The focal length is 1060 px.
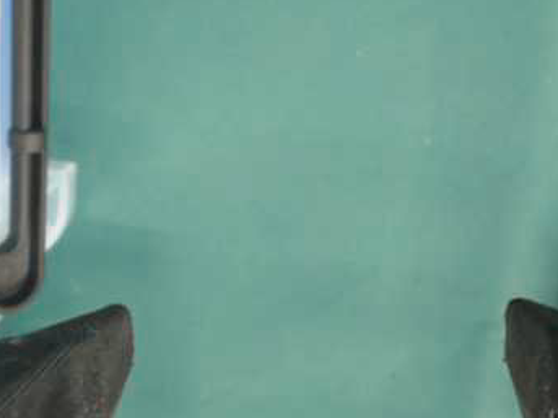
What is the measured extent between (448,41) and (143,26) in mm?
105

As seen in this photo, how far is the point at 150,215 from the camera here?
1.277 ft

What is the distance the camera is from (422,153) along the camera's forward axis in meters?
0.379

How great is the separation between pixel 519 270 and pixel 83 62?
0.174 metres

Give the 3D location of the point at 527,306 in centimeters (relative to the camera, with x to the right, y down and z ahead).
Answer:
(3.5, 1.4, 14.6)

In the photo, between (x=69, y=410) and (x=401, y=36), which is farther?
(x=401, y=36)

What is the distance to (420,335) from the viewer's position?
398 millimetres

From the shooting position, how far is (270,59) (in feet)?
1.223

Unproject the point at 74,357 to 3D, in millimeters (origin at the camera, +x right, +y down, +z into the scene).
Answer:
(-25, 18, 131)

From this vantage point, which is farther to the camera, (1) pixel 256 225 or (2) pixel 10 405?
(1) pixel 256 225

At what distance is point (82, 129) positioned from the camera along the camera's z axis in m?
0.381

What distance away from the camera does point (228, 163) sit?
1.257 ft

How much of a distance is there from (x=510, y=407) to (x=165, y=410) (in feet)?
0.441

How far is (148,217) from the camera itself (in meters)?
0.389

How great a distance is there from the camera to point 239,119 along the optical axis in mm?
379

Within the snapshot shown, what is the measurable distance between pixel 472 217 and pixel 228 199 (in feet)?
0.292

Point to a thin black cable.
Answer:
[20, 100]

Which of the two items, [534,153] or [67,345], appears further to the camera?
[534,153]
